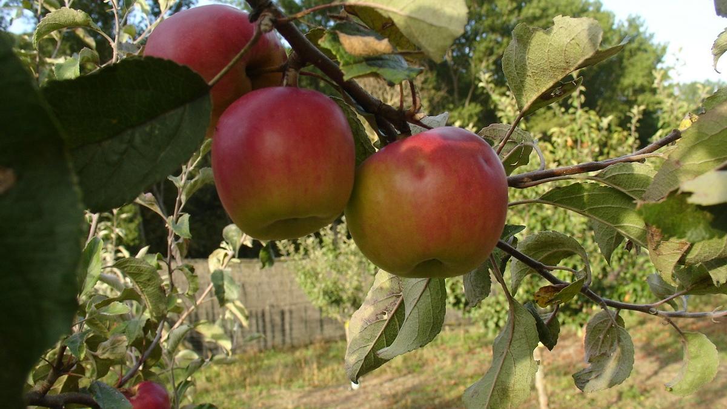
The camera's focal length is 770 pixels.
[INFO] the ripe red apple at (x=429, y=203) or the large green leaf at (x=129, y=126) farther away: ripe red apple
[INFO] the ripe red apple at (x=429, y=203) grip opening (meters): 0.07
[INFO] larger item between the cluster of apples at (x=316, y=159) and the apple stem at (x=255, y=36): cluster of apples
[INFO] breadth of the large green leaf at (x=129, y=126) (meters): 0.05
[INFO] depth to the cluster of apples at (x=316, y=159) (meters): 0.35
